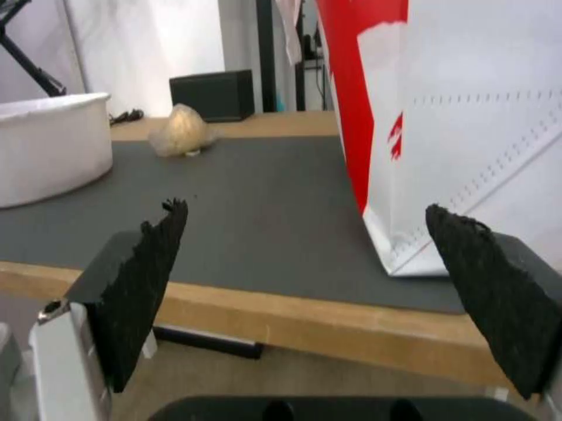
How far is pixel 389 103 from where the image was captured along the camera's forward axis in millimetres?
202

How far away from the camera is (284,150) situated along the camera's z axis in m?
0.55

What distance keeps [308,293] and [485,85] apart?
6.56 inches

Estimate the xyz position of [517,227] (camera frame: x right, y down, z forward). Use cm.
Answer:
(16.7, 1.0, 20.0)

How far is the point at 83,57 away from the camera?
0.99 m

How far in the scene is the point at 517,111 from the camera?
0.596 feet

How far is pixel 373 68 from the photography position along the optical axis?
0.667ft

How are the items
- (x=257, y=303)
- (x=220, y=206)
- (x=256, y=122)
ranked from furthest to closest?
(x=256, y=122) > (x=220, y=206) > (x=257, y=303)

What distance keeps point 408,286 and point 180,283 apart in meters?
0.20

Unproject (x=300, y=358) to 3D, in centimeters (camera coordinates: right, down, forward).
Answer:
(7.9, 47.6, 121.3)

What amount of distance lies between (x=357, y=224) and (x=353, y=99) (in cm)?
12.7

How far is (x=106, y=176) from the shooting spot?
48.1cm

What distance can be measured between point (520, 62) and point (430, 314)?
13.6 centimetres

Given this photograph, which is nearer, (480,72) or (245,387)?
(480,72)

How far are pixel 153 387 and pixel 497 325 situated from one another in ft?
4.37

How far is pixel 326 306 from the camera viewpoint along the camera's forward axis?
227mm

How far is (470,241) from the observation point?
0.09m

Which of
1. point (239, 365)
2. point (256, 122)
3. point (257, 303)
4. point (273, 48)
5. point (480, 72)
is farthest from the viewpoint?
point (239, 365)

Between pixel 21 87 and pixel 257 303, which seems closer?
pixel 257 303

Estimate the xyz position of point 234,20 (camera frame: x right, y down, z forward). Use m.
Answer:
(-0.149, -0.453, 0.906)

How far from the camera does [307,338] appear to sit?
0.23 meters

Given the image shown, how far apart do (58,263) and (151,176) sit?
0.633 ft

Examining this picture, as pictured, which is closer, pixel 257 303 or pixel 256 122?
pixel 257 303
